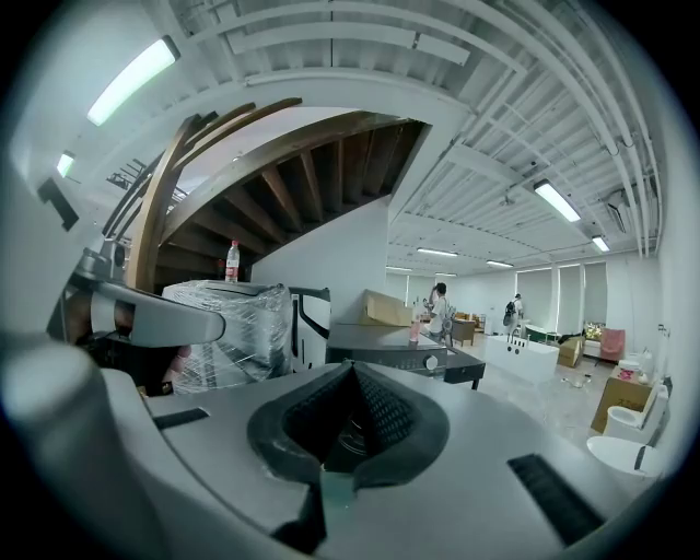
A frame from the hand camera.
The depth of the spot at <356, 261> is 7 ft.
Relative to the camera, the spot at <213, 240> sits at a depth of 4 ft.
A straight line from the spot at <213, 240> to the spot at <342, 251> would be 5 ft long.
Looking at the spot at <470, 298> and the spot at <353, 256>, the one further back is the spot at <470, 298>.
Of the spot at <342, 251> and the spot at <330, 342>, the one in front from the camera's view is the spot at <330, 342>.
